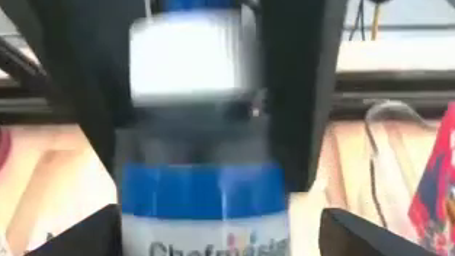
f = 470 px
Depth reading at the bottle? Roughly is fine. 8 centimeters.
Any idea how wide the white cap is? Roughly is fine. My estimate is 2 centimeters.
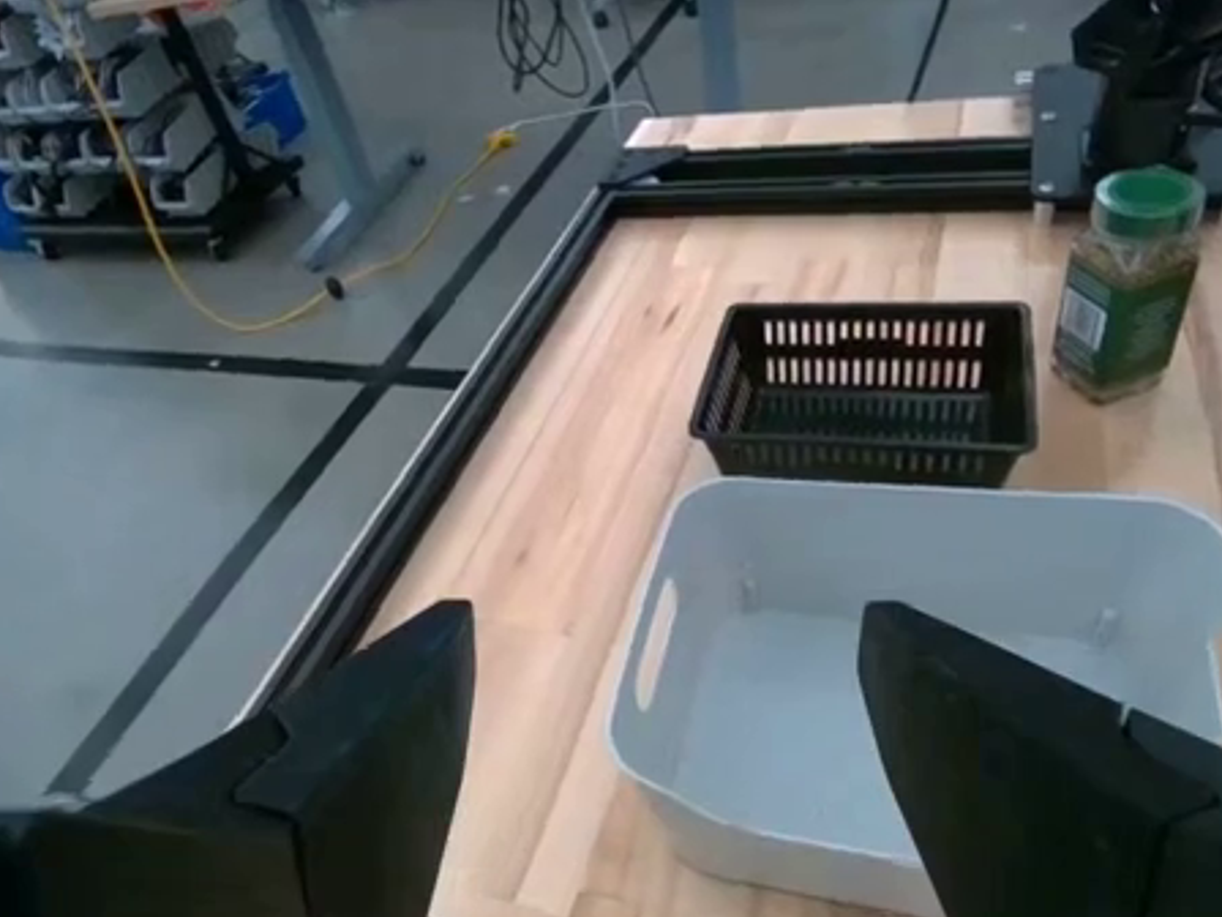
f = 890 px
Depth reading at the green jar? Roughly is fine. 41 centimeters.
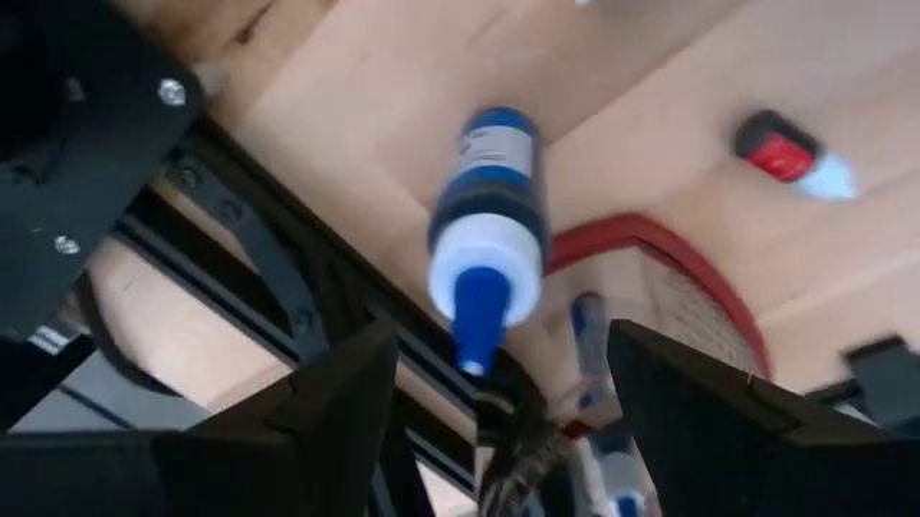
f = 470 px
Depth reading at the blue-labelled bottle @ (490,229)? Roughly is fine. 11 centimeters.
